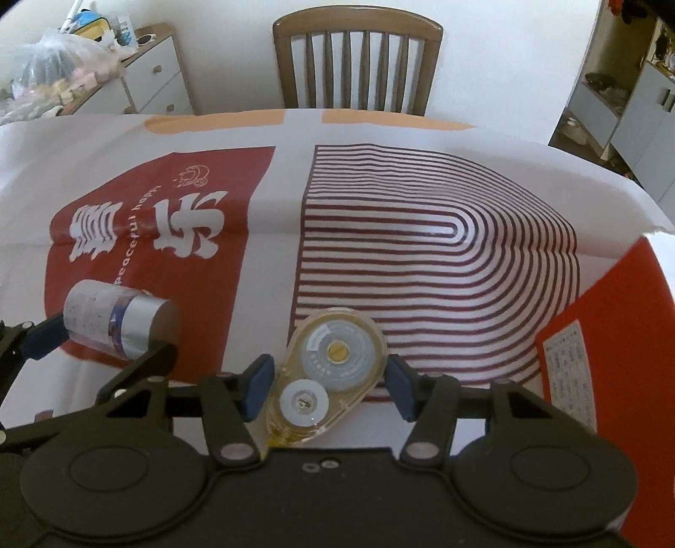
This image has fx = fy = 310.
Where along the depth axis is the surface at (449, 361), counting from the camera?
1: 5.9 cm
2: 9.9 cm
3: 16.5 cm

3

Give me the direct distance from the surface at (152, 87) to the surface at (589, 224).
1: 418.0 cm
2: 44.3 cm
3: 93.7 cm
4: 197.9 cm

3

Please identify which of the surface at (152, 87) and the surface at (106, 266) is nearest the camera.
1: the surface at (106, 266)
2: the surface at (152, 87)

1

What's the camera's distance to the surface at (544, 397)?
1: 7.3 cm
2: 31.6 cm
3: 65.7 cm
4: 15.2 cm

4

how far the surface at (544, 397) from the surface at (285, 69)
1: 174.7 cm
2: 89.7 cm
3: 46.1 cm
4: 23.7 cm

2

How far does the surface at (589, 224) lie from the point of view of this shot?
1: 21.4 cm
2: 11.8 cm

1

